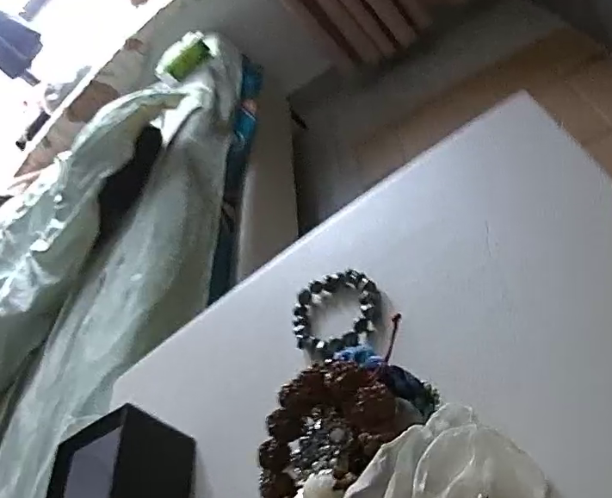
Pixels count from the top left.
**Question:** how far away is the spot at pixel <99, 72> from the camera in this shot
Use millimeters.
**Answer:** 1735 mm

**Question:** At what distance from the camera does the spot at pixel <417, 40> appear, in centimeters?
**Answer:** 168.7 cm

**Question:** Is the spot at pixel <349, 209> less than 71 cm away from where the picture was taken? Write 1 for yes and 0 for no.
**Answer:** 1

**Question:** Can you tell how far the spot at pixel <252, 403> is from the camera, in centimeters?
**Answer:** 32.2 cm

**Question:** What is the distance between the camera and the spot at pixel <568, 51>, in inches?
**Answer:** 44.3 in

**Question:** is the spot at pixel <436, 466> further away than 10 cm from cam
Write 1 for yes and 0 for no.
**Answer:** 1

